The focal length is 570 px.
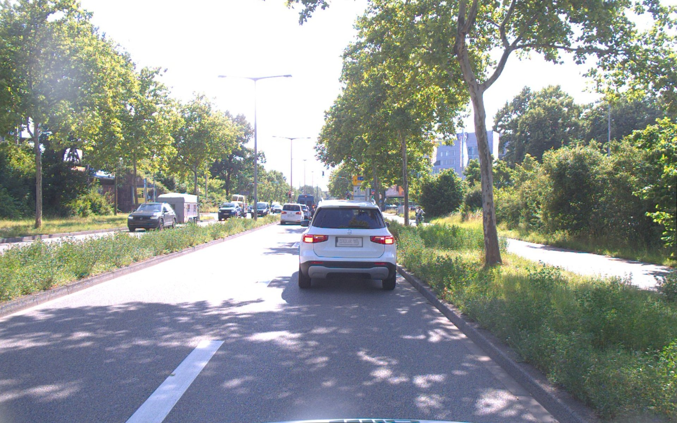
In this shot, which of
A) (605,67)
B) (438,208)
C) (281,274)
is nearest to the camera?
(281,274)

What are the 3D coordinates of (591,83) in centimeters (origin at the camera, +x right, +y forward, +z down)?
(645, 1482, -309)

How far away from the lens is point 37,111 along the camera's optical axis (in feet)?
79.5

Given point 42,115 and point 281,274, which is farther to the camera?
point 42,115

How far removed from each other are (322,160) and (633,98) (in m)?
57.3

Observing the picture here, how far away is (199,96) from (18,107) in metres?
37.1

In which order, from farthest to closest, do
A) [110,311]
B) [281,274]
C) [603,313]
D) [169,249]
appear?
1. [169,249]
2. [281,274]
3. [110,311]
4. [603,313]

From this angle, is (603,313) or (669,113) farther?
(669,113)

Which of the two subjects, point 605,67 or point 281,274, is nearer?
point 281,274

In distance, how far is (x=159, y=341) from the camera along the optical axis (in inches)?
252

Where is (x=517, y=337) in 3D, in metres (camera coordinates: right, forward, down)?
(1.77, 5.80, 1.25)

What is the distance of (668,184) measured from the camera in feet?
53.2

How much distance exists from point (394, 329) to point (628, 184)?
1589cm

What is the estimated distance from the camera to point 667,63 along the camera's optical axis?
13427 mm

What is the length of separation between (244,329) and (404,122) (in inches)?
731

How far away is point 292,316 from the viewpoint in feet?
26.0

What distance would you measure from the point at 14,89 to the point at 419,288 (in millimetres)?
21327

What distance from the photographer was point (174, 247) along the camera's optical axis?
16.2m

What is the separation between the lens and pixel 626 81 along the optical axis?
14821 millimetres

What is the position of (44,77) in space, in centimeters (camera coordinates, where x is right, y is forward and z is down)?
(-1457, 2773, -608)

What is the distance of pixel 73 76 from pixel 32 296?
21.3 metres

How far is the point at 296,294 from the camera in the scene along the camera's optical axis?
9969 mm

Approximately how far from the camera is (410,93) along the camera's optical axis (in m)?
17.9
